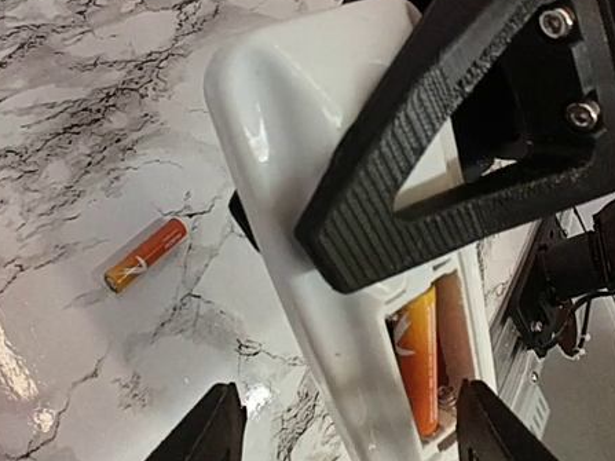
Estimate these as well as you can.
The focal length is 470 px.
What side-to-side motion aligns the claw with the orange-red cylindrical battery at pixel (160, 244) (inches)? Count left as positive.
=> 3.1
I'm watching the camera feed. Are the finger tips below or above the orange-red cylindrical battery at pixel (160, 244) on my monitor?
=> below
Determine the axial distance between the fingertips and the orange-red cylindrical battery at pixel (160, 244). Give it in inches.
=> 3.6
